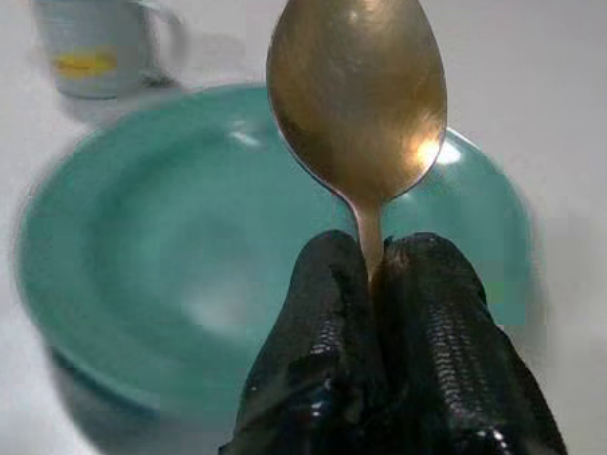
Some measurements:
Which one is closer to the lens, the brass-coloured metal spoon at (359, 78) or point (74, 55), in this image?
the brass-coloured metal spoon at (359, 78)
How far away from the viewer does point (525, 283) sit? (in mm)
206 millimetres
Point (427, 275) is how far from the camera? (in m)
0.079 metres
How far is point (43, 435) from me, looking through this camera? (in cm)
18.7 centimetres
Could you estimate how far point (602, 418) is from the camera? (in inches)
7.6 inches
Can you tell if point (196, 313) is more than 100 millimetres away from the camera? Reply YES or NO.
YES
